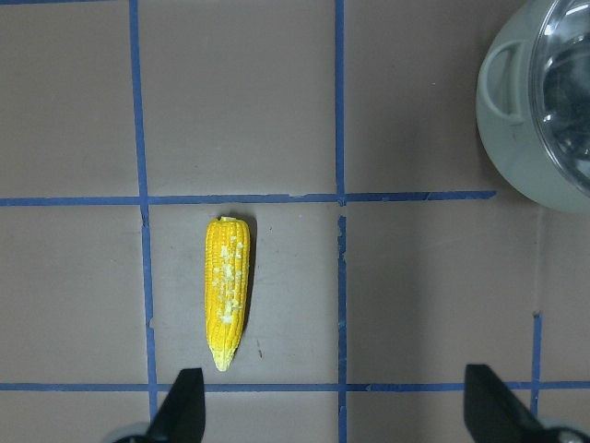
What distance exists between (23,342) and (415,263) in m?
0.506

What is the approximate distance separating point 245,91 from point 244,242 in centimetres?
17.8

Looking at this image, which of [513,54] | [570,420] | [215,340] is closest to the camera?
[513,54]

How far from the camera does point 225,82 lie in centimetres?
50.4

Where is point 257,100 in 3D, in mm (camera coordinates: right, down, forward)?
(-49, -143, 505)

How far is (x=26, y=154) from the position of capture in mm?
518

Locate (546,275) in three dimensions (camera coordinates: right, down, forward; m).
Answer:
(0.302, 0.067, 0.519)

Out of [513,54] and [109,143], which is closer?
[513,54]

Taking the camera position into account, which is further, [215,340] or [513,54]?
[215,340]

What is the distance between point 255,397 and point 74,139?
0.390 metres

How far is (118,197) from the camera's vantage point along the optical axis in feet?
1.709

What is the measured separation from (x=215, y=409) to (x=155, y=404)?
78mm

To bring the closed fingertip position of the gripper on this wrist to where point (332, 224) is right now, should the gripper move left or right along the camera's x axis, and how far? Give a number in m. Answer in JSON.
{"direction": "right", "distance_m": 0.029}

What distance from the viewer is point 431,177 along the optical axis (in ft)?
1.674

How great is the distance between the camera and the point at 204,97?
0.506m

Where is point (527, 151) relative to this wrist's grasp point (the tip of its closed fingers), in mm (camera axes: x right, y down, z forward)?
(206, -124, 245)

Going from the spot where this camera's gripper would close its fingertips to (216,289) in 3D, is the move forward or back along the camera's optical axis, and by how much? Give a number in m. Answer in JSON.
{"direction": "forward", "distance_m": 0.325}

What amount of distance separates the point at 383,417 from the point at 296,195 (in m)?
0.304

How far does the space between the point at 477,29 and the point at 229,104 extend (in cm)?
30.2

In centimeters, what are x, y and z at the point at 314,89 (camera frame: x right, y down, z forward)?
(1.9, -15.5, 50.2)

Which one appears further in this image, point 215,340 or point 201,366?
point 201,366

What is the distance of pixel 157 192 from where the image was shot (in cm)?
52.0

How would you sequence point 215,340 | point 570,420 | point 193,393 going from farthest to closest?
1. point 570,420
2. point 215,340
3. point 193,393

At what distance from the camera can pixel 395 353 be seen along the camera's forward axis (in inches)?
21.02

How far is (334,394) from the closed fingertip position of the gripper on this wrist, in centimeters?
41.5

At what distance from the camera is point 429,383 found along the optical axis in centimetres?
53.7

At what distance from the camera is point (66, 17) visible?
1.639 feet
